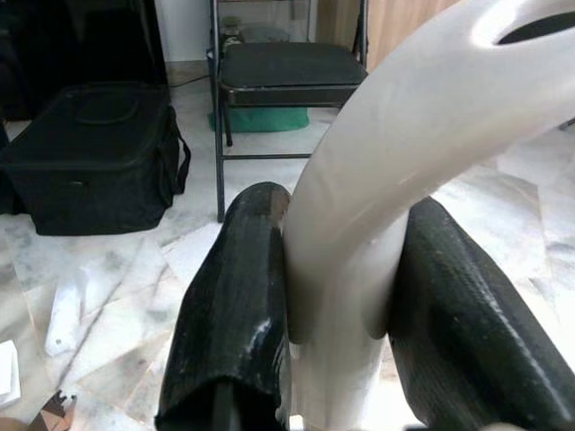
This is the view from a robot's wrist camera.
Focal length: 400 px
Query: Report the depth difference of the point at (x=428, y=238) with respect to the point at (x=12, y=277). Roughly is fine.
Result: Around -35 inches, I think.
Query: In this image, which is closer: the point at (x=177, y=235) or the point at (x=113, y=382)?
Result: The point at (x=113, y=382) is nearer the lens.
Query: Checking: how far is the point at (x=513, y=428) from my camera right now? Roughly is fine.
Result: Depth: 3 inches.
